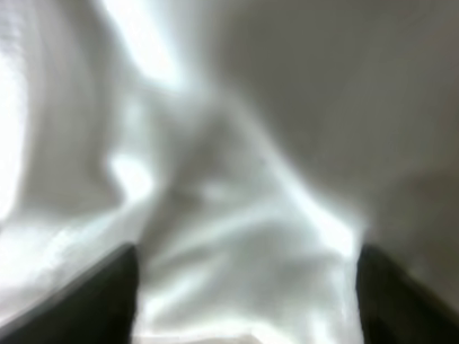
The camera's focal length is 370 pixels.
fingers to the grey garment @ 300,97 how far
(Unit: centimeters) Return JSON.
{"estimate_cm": 5.1}
